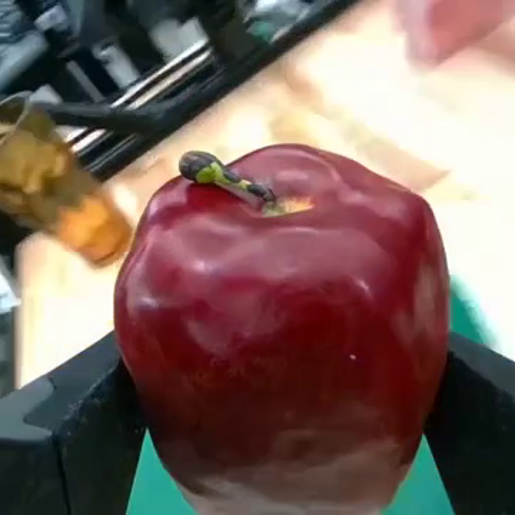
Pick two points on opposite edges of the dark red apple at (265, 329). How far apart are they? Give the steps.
True size ≈ 5.6 cm
Opposite edges: (116, 329), (447, 329)
Size in the image = 447 - 116 = 331 px
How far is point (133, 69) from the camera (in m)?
0.823
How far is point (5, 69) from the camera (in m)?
0.816
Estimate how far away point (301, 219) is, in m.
0.075
